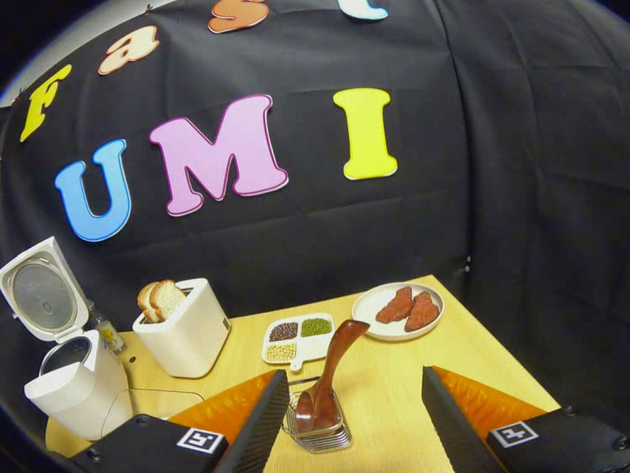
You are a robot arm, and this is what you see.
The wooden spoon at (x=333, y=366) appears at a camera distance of 284 mm.
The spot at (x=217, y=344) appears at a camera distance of 546 mm.
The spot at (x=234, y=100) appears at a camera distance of 644 mm.
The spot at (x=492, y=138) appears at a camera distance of 643 mm.
